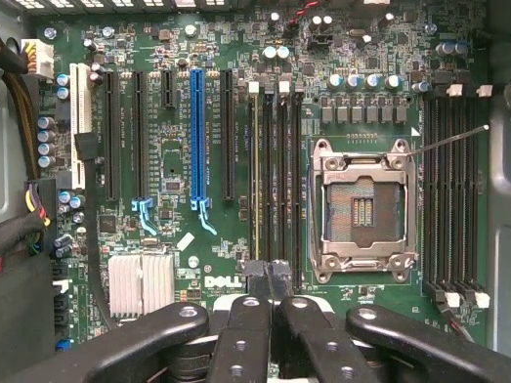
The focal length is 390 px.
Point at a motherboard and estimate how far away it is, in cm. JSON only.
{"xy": [376, 212], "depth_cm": 27.4}
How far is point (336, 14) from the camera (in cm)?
27.3
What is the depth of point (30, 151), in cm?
26.9
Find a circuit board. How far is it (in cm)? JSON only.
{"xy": [146, 45], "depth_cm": 27.5}
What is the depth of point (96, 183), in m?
0.28
